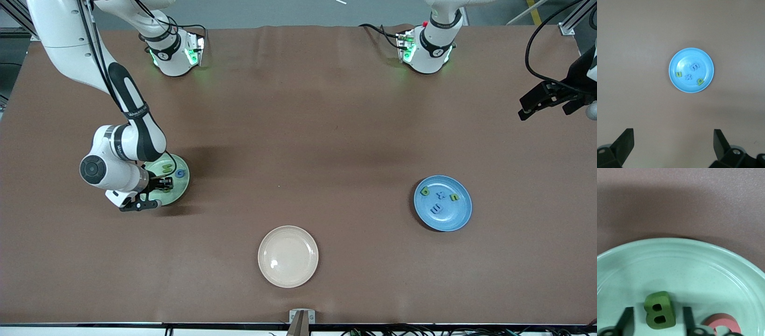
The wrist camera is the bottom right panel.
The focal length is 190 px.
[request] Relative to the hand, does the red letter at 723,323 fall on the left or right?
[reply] The red letter at 723,323? right.
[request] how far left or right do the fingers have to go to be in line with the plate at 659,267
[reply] Roughly 0.002 m to the right for the plate at 659,267.
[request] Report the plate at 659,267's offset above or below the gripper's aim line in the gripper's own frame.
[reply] Estimate: 0.047 m up.
